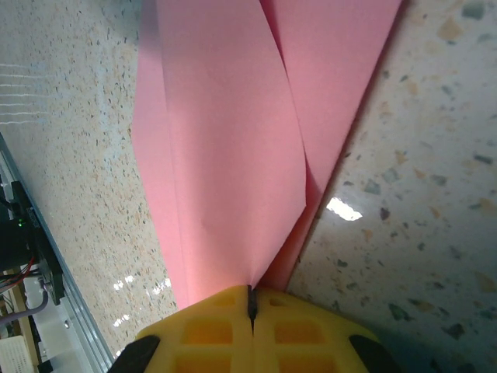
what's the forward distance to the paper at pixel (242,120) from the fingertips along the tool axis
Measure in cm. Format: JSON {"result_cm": 0.7}
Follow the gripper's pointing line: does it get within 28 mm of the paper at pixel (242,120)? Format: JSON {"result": false}
